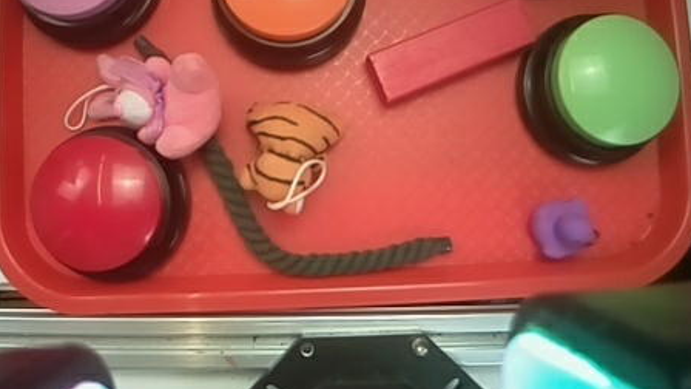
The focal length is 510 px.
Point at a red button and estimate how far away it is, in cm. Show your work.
Position in the image: (101, 204)
Endpoints: (80, 272), (116, 138)
Size in pixels = sqrt((116 - 80)**2 + (272 - 138)**2) = 139 px
Real size ~ 7.2 cm
Depth = focal length * real size / size in pixels = 510 * 7.2 / 139 = 26.4 cm
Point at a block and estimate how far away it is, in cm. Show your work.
Position in the image: (449, 51)
Endpoints: (377, 80), (527, 19)
Size in pixels = sqrt((527 - 377)**2 + (80 - 19)**2) = 162 px
Real size ~ 9.4 cm
Depth = focal length * real size / size in pixels = 510 * 9.4 / 162 = 29.6 cm
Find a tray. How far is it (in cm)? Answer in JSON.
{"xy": [466, 172], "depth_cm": 29.4}
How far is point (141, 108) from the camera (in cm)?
25.7
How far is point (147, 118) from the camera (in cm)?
25.8
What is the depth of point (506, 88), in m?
0.30
